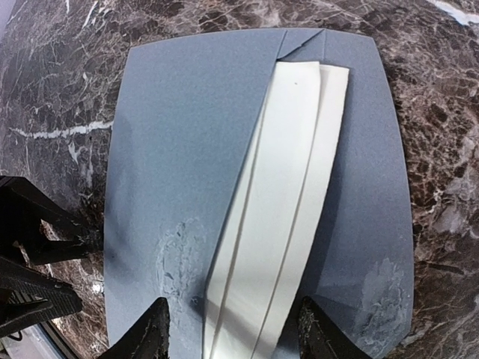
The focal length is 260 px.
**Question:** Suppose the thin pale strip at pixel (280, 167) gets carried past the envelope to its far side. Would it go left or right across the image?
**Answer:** left

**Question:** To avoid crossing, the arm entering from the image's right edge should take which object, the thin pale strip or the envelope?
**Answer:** the thin pale strip

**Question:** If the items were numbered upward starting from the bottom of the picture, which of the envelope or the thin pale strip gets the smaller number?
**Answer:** the thin pale strip

